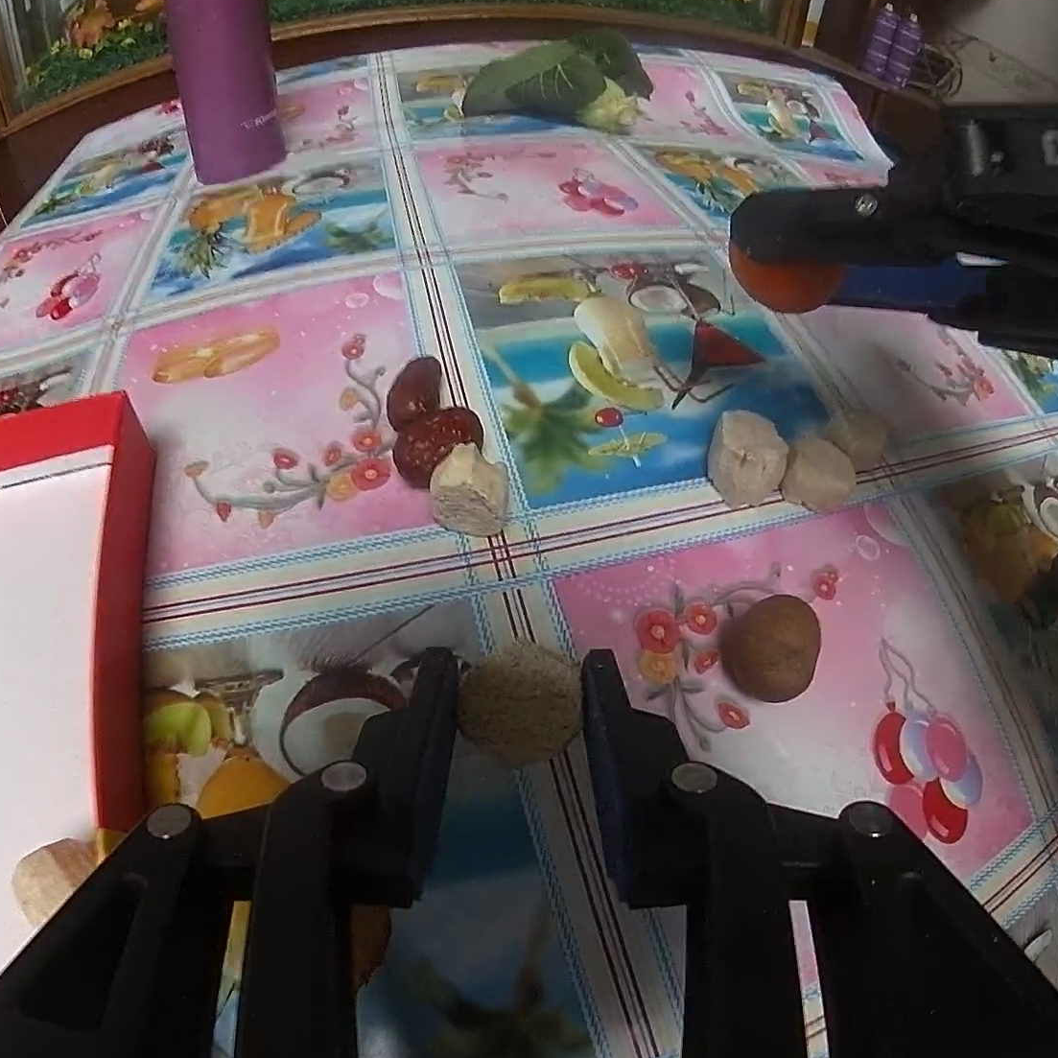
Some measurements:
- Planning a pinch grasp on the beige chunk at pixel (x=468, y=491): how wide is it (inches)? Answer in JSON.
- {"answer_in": 0.8}
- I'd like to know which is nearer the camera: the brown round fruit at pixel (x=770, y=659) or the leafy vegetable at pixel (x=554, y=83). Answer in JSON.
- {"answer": "brown round fruit"}
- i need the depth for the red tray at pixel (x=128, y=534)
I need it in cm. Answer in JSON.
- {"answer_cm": 13.9}
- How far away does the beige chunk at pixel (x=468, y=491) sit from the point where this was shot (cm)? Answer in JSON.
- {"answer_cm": 15.2}
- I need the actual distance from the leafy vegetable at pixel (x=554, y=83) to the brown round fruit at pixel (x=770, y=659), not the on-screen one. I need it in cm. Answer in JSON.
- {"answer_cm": 39.7}
